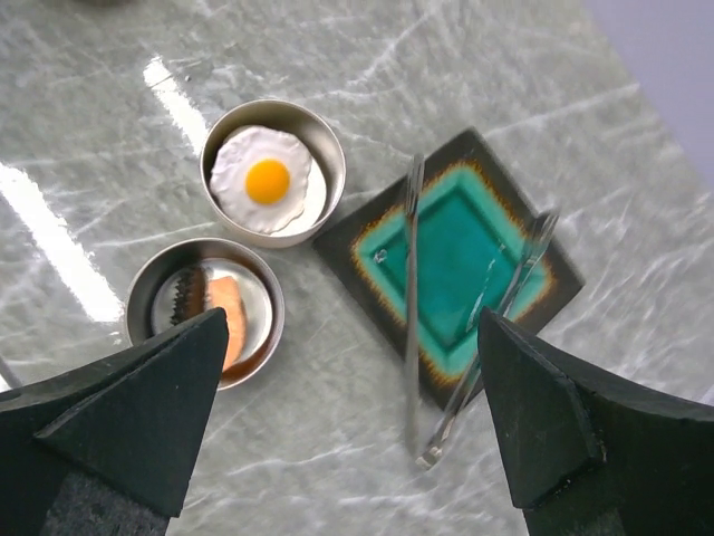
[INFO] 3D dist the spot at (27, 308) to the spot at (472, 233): 40.1 centimetres
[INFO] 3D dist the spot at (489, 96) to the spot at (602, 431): 47.3 centimetres
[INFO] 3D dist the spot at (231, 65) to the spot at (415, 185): 21.1 centimetres
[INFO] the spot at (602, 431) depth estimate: 7.0 centimetres
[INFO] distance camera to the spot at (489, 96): 48.0 centimetres
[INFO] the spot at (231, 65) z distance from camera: 41.7 centimetres
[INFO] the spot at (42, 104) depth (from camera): 37.4 centimetres
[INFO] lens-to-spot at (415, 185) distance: 41.2 centimetres
